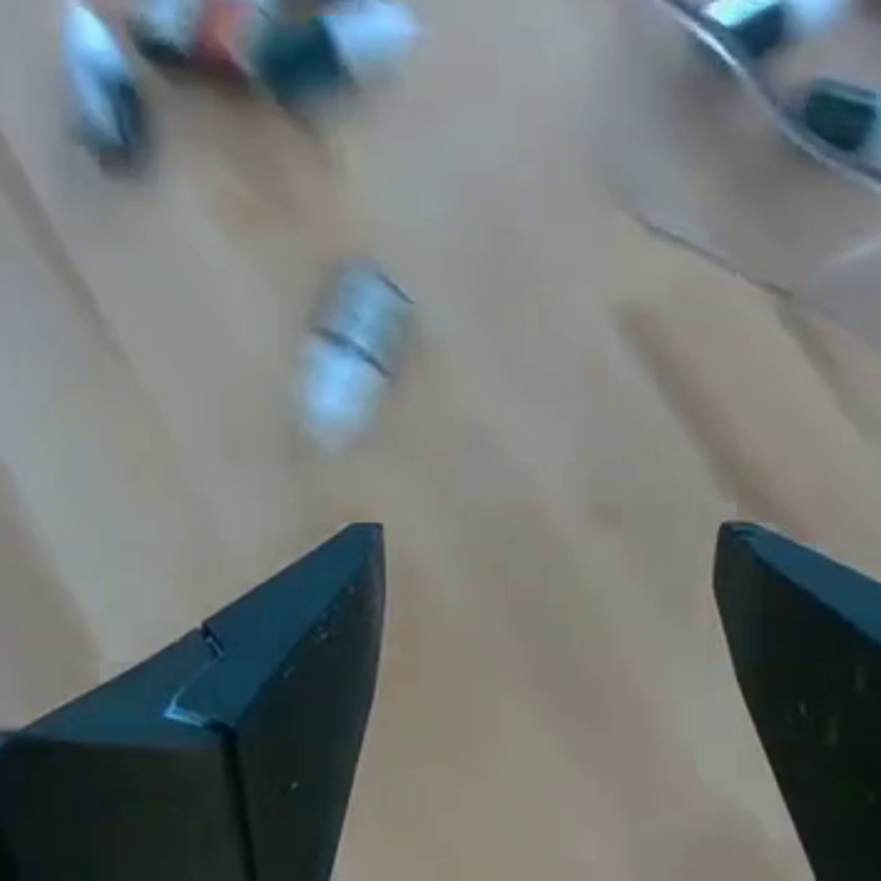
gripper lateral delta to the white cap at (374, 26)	1.9 inches to the left
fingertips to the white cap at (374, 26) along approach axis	7.1 inches
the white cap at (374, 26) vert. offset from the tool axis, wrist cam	3.4 inches up
